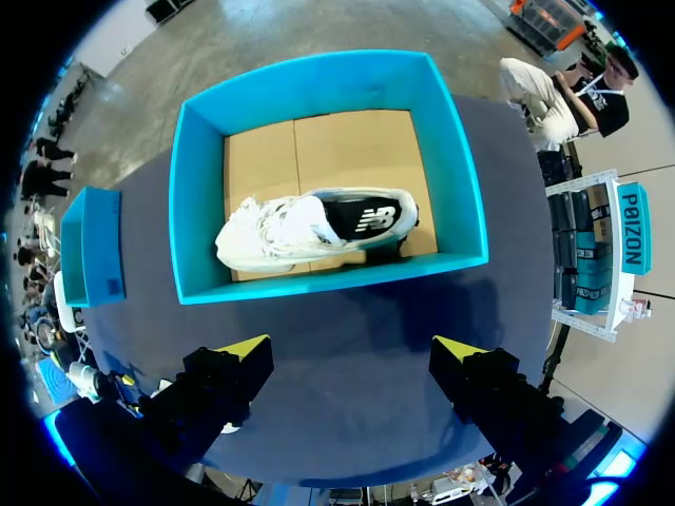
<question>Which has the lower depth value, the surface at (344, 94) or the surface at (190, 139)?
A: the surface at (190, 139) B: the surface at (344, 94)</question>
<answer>A: the surface at (190, 139)</answer>
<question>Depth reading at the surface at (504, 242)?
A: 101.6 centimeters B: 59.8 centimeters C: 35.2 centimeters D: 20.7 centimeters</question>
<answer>C: 35.2 centimeters</answer>
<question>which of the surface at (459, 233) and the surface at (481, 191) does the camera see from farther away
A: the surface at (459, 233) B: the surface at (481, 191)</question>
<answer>B: the surface at (481, 191)</answer>
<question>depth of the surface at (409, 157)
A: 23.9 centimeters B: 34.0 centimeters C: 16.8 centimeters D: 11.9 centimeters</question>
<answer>B: 34.0 centimeters</answer>
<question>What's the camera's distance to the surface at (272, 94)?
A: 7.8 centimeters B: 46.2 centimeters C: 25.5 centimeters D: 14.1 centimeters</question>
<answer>C: 25.5 centimeters</answer>
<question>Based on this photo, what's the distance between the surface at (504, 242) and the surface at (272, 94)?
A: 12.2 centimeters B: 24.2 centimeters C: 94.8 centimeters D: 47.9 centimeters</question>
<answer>D: 47.9 centimeters</answer>
